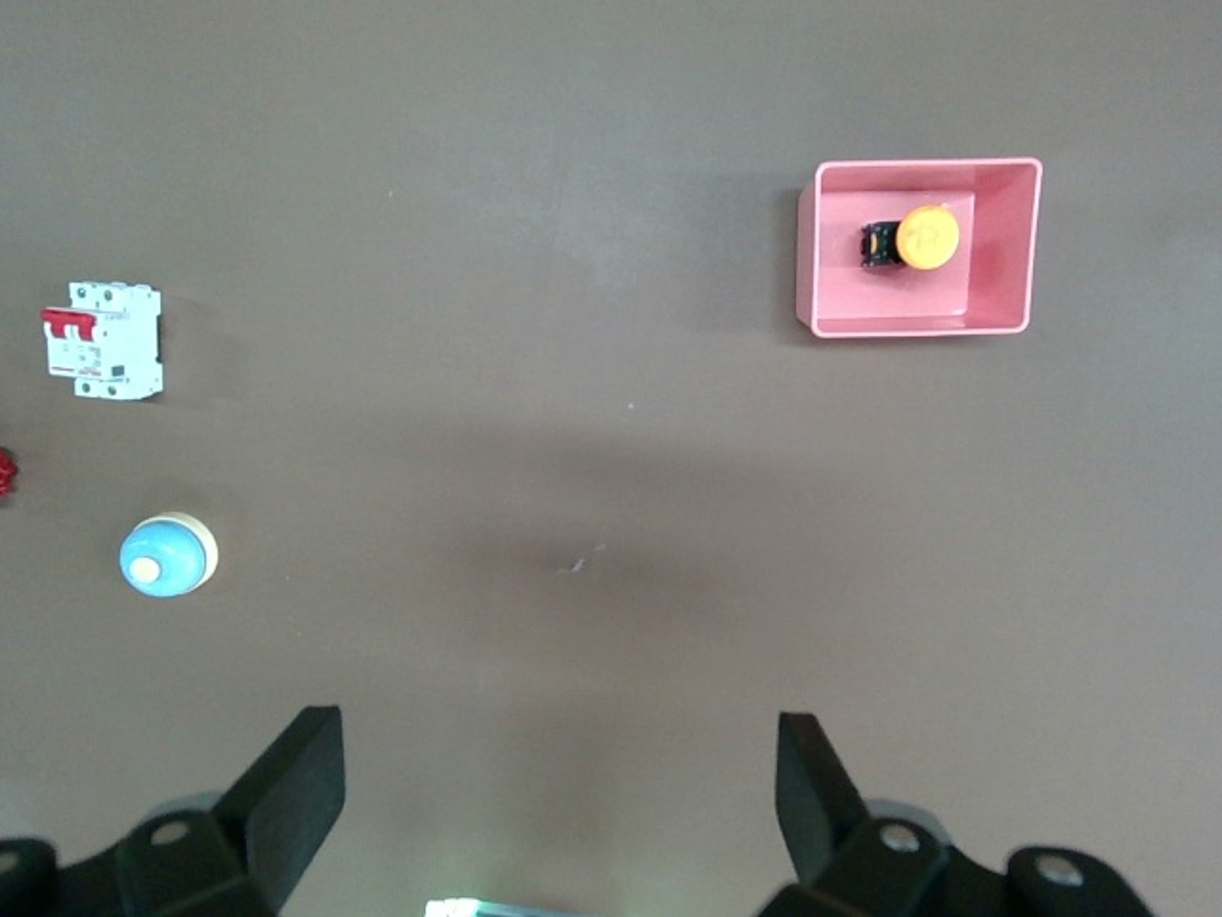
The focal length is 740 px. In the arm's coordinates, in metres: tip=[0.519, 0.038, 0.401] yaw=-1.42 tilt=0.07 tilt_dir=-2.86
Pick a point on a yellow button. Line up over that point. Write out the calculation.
Yellow button: pixel (930, 235)
Where the gripper would land: (590, 441)
Gap right in the picture ≈ 0.214 m
Gap up in the picture ≈ 0.138 m
Picture right, in the arm's axes = (cos(yaw), sin(yaw)) = (cos(-1.42), sin(-1.42)) = (0.150, -0.989)
Picture up, in the arm's axes = (-sin(yaw), cos(yaw)) = (0.989, 0.150)
Move = gap right × picture right + gap up × picture up = 0.214 × (0.150, -0.989) + 0.138 × (0.989, 0.150) = (0.169, -0.191) m
Target = tip + move = (0.519, 0.038) + (0.169, -0.191) = (0.688, -0.153) m
Distance to move = √(0.169² + (-0.191)²) = 0.255 m
Already lined up (within 0.02 m)? 0.255 ≥ 0.02, so no
